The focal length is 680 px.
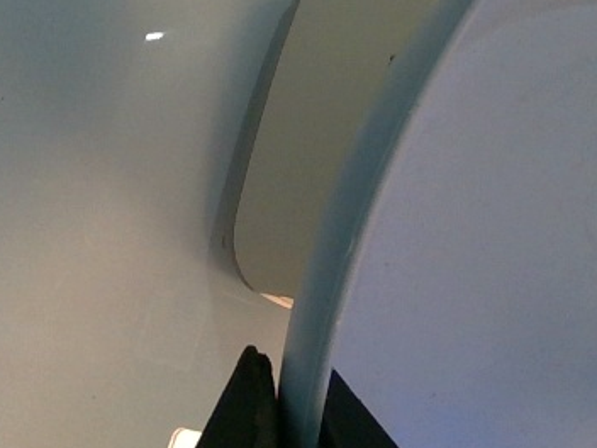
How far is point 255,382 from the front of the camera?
8.7cm

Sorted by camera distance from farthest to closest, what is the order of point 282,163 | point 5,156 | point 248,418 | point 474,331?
point 282,163, point 5,156, point 474,331, point 248,418

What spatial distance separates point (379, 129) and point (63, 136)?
12.51 inches

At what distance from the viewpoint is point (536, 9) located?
0.429ft

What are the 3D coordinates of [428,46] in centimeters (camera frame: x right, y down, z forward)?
(1.6, -2.3, 8.8)

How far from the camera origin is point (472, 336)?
5.58 inches

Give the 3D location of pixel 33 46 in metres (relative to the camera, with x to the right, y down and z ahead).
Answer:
(-0.145, -0.097, 0.355)

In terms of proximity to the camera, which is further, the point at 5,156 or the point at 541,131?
the point at 5,156

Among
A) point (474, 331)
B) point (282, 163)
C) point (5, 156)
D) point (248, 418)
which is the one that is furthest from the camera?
point (282, 163)

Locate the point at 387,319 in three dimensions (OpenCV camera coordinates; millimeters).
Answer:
(16, 17, 125)

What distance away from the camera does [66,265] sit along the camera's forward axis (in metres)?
0.37

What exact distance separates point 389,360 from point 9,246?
27.9 cm

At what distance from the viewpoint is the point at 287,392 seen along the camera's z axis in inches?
3.42

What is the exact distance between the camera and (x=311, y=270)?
8.9 centimetres

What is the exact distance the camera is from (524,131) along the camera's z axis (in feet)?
0.46

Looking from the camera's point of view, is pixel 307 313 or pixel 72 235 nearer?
pixel 307 313

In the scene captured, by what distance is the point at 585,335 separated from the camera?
168 mm

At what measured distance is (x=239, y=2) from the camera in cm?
45.5

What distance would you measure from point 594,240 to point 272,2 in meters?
0.36

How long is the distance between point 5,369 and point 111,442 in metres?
0.08

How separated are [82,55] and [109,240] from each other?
0.353 ft

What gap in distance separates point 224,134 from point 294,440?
379mm
